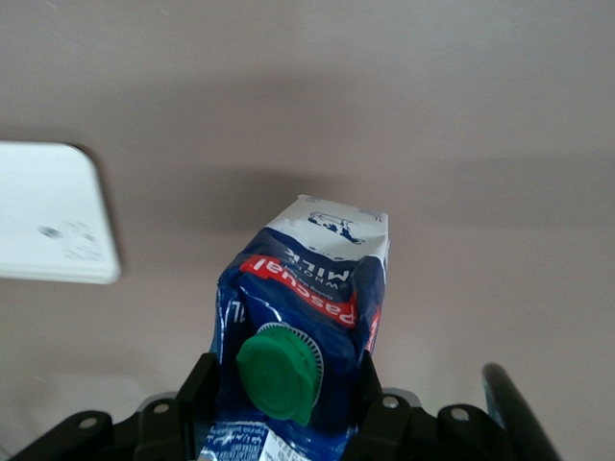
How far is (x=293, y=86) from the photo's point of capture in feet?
1.43

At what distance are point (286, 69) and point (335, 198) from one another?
16.8 cm

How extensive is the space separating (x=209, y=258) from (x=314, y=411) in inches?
17.90

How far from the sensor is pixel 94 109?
0.47 meters

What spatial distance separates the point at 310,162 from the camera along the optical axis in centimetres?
47.5

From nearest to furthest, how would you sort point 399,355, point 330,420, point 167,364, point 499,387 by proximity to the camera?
point 330,420, point 499,387, point 399,355, point 167,364

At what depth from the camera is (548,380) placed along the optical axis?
589 mm

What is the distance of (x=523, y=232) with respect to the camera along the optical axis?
484mm

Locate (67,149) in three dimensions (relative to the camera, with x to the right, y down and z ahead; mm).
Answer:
(-327, -112, 498)

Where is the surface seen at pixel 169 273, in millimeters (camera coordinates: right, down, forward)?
(-219, 64, 578)

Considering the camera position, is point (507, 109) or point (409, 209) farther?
point (409, 209)

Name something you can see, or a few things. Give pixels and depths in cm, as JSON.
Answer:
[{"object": "green cap", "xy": [279, 374], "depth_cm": 12.8}, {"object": "carton", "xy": [306, 317], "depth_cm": 13.4}]

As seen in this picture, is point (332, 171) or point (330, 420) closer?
point (330, 420)

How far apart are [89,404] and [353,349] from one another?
0.83 metres

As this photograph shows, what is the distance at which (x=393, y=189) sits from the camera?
0.48m

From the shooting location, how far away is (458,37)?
1.296 ft

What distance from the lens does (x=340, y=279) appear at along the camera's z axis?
167 mm

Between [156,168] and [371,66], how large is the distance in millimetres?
307
